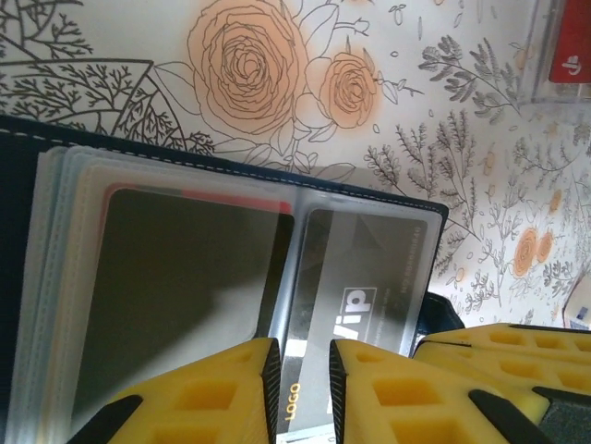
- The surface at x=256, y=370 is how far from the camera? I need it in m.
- 0.071 meters
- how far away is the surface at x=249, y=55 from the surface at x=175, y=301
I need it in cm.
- 7.3 centimeters
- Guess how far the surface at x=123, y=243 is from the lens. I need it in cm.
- 8.2 centimeters
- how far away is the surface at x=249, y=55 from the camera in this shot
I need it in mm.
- 105 millimeters
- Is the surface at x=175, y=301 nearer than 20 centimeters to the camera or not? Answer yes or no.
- Yes
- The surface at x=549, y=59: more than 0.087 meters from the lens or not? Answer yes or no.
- Yes
